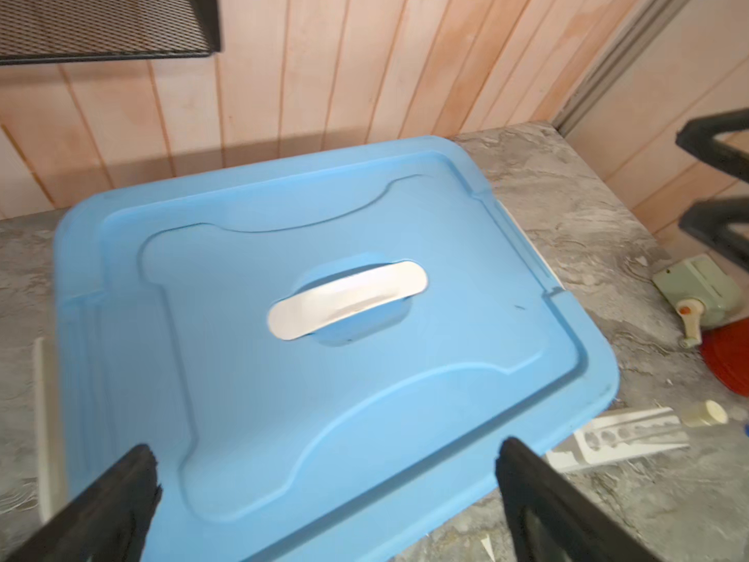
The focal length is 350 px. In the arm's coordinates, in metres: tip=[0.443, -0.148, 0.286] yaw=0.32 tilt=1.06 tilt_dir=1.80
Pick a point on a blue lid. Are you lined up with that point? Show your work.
Blue lid: at (326, 440)
Spot straight below the gripper: (290, 484)
Error right in the picture ≈ 0.019 m
Error up in the picture ≈ 0.019 m
Picture right, in the arm's axes = (cos(yaw), sin(yaw)) = (cos(0.32), sin(0.32)) = (0.949, 0.315)
Picture up, in the arm's axes = (-sin(yaw), cos(yaw)) = (-0.315, 0.949)
Move = error right × picture right + error up × picture up = 0.019 × (0.949, 0.315) + 0.019 × (-0.315, 0.949) = (0.012, 0.024) m
Target = tip + move = (0.443, -0.148) + (0.012, 0.024) = (0.455, -0.124) m
Distance to move = √(0.012² + 0.024²) = 0.027 m
Lined up (within 0.02 m)? 0.027 ≥ 0.02, so no
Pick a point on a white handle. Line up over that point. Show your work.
White handle: at (353, 294)
Spot straight below the gripper: (290, 484)
Error right in the picture ≈ 0.036 m
Error up in the picture ≈ 0.100 m
Picture right, in the arm's axes = (cos(yaw), sin(yaw)) = (cos(0.32), sin(0.32)) = (0.949, 0.315)
Picture up, in the arm's axes = (-sin(yaw), cos(yaw)) = (-0.315, 0.949)
Move = error right × picture right + error up × picture up = 0.036 × (0.949, 0.315) + 0.100 × (-0.315, 0.949) = (0.003, 0.106) m
Target = tip + move = (0.443, -0.148) + (0.003, 0.106) = (0.446, -0.042) m
Distance to move = √(0.003² + 0.106²) = 0.106 m
Lined up already (within 0.02 m)? 0.106 ≥ 0.02, so no
